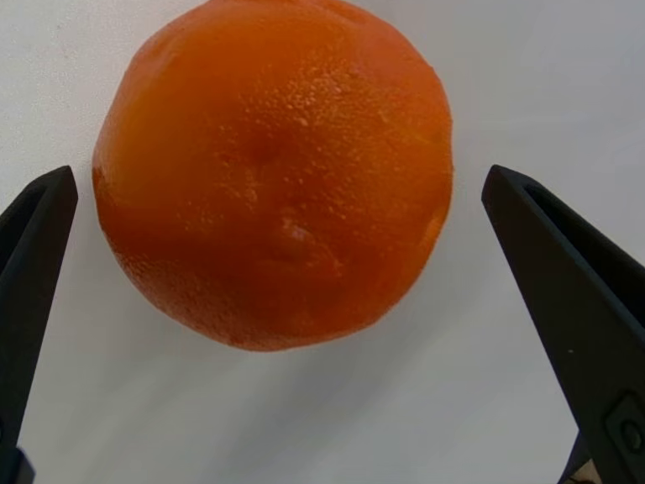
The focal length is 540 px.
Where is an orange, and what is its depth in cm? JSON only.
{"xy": [274, 151], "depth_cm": 8.2}
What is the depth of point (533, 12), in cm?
14.9
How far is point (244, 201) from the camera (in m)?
0.083
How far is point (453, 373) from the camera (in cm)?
18.7
